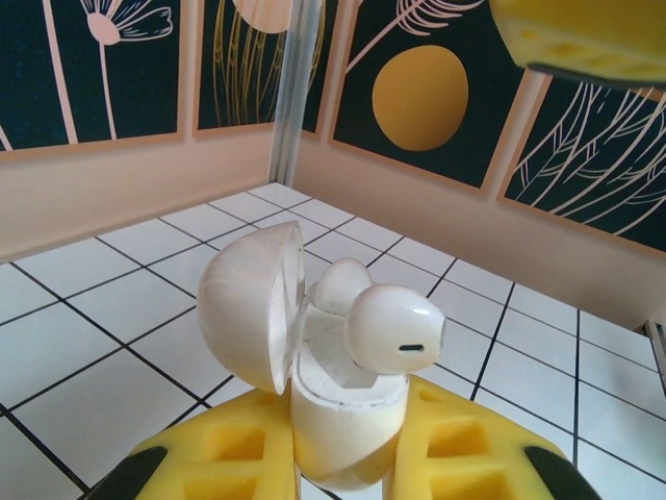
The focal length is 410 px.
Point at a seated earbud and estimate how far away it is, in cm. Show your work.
Position in the image: (393, 327)
Opposite edges: (347, 320), (442, 342)
Size in the image = √((442 − 347)² + (342 − 320)²) = 98 px
Actual size ≈ 1.5 cm
Depth = focal length × actual size ÷ size in the image = 410 × 1.5 ÷ 98 = 6.3 cm
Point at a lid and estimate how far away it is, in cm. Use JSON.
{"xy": [253, 285], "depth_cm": 6.7}
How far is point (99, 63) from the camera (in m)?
0.505
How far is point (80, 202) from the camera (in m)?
0.553
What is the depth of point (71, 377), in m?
0.346
